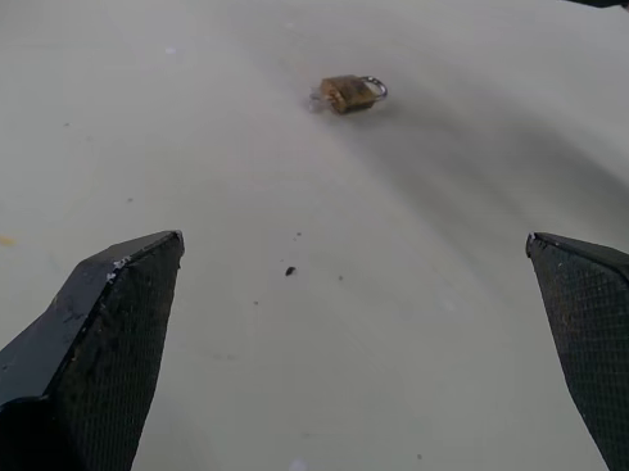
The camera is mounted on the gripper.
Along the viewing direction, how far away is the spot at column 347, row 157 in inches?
9.6 inches
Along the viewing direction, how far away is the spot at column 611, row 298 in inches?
3.0 inches
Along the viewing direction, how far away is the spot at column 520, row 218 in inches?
9.9 inches
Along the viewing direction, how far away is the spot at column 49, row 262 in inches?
6.4 inches
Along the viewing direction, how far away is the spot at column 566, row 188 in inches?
11.0 inches
